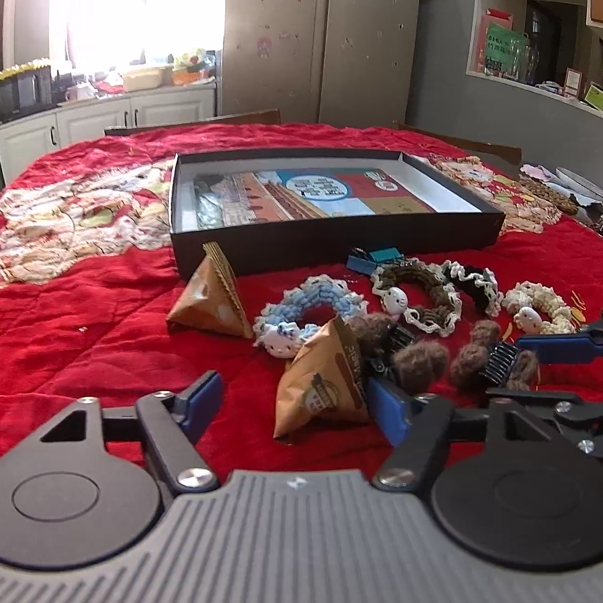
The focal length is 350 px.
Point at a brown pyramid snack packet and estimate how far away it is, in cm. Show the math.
Position in the image: (209, 304)
Endpoints: (208, 330), (222, 252)
Size in the image = √((222 - 208)² + (330 - 252)²) = 79 px
Actual size ≈ 4.7 cm
Depth = focal length · actual size / size in the image = 350 · 4.7 / 79 = 20.8 cm
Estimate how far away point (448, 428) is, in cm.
8.2
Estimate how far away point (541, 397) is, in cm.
12.5
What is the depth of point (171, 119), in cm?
158.6
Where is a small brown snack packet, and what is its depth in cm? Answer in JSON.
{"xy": [323, 384], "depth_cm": 13.5}
